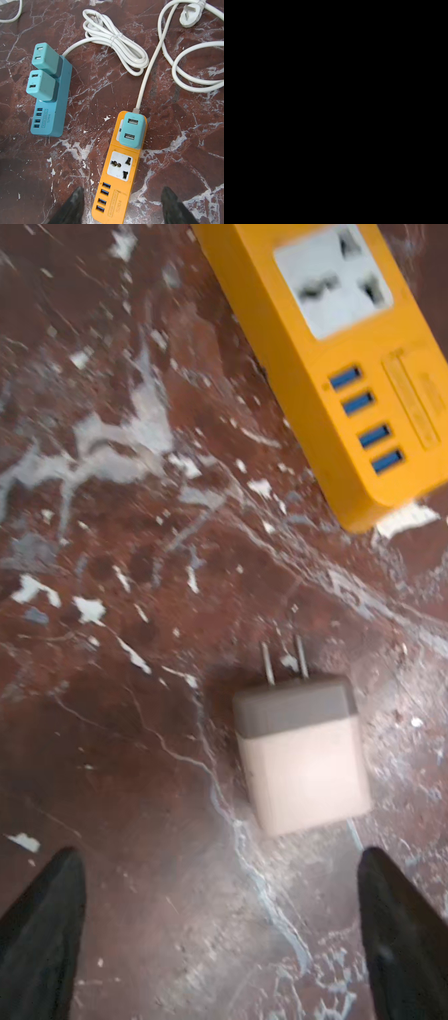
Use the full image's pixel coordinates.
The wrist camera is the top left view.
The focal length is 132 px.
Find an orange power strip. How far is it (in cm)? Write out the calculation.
Location: (119, 172)
Edges: (104, 165), (135, 174)
Size in the image = √((135 - 104)² + (174 - 165)²) = 32 px
Real size ≈ 5.0 cm
Depth = focal length × real size / size in the image = 132 × 5.0 / 32 = 20.6 cm
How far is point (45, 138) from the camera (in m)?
0.278
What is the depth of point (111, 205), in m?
0.192
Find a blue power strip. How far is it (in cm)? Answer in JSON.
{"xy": [55, 116], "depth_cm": 25.2}
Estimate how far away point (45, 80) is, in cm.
22.8
